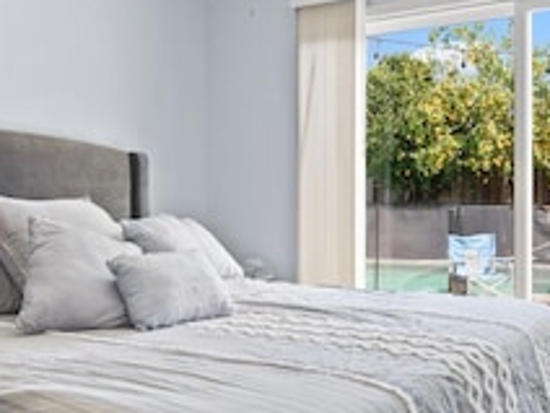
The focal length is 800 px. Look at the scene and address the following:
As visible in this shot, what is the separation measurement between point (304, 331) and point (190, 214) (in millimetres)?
2414

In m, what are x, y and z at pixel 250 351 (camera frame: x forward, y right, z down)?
(2.00, -0.06, 0.36)

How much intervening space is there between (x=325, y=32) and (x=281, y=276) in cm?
135

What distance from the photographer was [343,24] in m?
4.19

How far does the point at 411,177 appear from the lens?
14.1 ft

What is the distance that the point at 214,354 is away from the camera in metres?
1.96

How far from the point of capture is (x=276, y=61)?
14.6ft

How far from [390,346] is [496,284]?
2147 mm

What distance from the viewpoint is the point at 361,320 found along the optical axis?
242 centimetres

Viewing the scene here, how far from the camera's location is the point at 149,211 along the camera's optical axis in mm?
4111

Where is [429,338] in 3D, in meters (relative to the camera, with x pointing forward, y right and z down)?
(2.09, 0.41, 0.35)

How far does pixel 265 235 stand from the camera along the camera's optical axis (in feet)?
14.8

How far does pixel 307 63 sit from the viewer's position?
431 centimetres

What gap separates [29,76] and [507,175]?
2.31 metres

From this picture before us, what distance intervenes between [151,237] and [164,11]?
1801mm

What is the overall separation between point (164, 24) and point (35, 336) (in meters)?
2.48

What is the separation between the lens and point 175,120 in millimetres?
4486

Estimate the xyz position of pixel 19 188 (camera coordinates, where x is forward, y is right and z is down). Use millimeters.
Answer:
(3416, -1056, -74)
